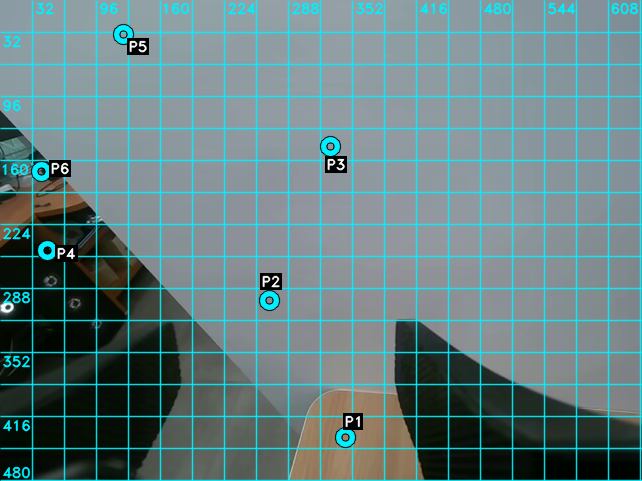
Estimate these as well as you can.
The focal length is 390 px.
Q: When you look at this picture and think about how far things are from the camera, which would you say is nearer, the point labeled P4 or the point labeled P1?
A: point labeled P1
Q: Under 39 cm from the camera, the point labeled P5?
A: yep
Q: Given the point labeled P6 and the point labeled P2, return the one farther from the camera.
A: point labeled P6
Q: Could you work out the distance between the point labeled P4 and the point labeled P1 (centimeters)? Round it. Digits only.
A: 197
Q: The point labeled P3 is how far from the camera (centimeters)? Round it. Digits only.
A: 30
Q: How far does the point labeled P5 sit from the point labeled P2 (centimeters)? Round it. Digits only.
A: 30
